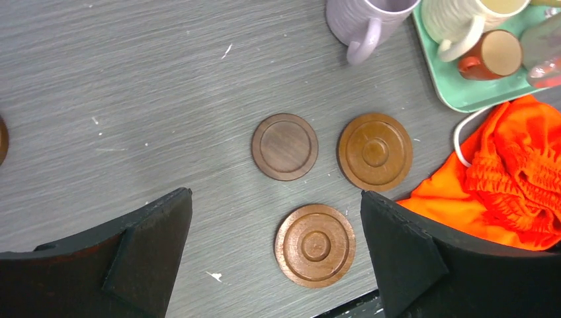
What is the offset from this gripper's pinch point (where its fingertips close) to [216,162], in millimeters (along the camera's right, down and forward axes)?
(-80, -16, 221)

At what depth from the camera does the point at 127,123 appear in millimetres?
356

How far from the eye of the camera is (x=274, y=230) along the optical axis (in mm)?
378

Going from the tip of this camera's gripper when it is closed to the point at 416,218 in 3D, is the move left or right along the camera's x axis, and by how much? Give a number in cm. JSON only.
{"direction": "right", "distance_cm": 5.1}

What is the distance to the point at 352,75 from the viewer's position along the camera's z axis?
406 millimetres

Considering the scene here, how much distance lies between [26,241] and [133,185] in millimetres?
134

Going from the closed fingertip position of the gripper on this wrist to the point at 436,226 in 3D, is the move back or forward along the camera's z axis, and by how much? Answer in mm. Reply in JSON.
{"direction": "back", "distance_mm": 55}

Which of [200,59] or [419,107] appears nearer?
[200,59]

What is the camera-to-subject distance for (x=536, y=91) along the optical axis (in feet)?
1.413

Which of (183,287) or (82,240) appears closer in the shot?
(82,240)

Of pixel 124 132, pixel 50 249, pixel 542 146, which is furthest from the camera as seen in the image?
pixel 542 146

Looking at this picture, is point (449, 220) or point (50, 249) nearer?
point (50, 249)

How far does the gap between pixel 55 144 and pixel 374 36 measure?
40.2cm

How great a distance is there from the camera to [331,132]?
39.6cm

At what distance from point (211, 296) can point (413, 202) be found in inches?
11.64

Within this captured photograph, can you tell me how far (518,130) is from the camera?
1.340 feet

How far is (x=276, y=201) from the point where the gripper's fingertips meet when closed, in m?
0.233

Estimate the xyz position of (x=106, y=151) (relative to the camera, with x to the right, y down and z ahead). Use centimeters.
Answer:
(-21.5, -1.2, 35.0)

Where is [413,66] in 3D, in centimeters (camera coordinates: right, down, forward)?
(19.8, -14.0, 42.1)

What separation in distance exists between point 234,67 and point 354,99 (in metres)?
0.172

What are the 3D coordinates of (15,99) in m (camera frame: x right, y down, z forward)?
(-0.315, -0.074, 0.337)

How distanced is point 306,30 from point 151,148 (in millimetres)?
263

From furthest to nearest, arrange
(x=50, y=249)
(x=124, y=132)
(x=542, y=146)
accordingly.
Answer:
(x=542, y=146)
(x=124, y=132)
(x=50, y=249)

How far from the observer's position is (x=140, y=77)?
0.361 metres

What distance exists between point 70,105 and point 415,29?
1.588 ft

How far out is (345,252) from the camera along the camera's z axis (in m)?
0.384

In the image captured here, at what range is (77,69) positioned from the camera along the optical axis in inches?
13.76
